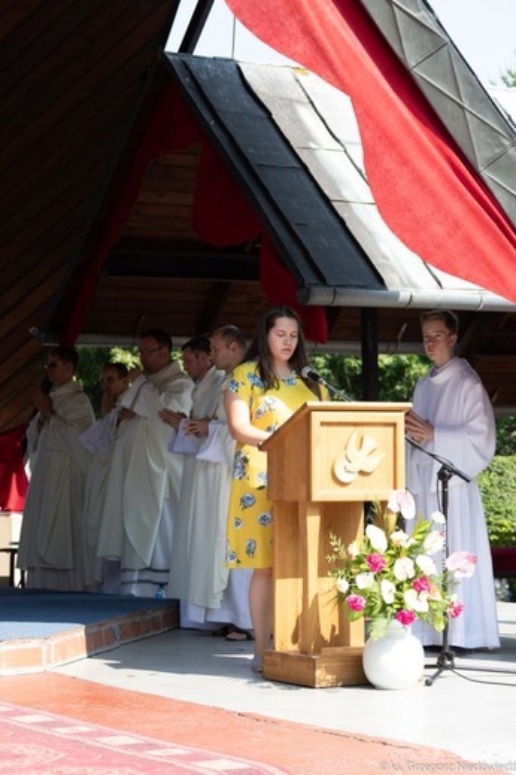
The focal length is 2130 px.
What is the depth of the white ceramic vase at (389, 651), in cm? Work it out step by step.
Endpoints: (393, 621), (393, 690)
Actual span ≈ 27.4 cm
Apparent span = 690 - 621 = 69 px
Distance = focal length × actual span / apparent span = 2130 × 27.4 / 69 = 845.8 cm
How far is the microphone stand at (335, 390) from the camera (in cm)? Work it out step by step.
Endpoints: (319, 378), (353, 401)
Actual span ≈ 16.9 cm
Apparent span = √((353 - 319)² + (401 - 378)²) = 41 px
Distance = focal length × actual span / apparent span = 2130 × 16.9 / 41 = 878.0 cm
